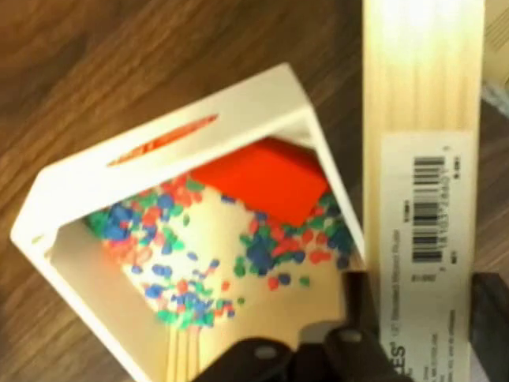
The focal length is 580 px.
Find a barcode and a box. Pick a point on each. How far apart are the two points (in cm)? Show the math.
Barcode: at (426, 232), depth ≈ 16.3 cm
Box: at (174, 151), depth ≈ 23.5 cm
Difference in the image plane ≈ 9.5 cm
Depth difference = 23.5 - 16.3 = 7.2 cm
Distance = √(difference in the image plane² + depth difference²) = √(9.5² + 7.2²) = 11.9 cm
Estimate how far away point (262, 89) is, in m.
0.258
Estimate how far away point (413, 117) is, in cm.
15.6
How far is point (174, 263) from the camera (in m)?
0.311
